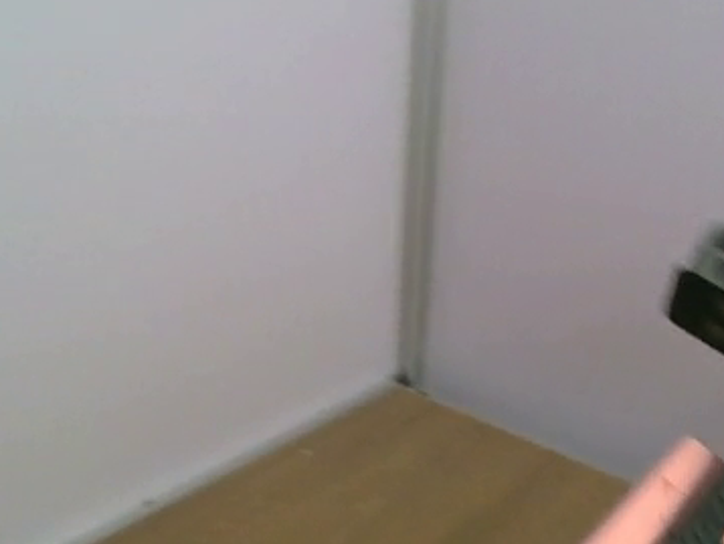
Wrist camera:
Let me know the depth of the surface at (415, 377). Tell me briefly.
I'd estimate 39.9 inches.
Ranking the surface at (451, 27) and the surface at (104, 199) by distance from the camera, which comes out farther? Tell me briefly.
That's the surface at (451, 27).
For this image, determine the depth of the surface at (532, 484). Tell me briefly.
30.1 inches from the camera.
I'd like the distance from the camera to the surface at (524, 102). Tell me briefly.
Depth: 32.7 inches.
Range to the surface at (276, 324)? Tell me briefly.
That's 32.8 inches.
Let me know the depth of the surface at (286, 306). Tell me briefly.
Around 32.9 inches.
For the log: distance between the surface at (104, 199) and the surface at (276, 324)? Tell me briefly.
About 9.3 inches apart.
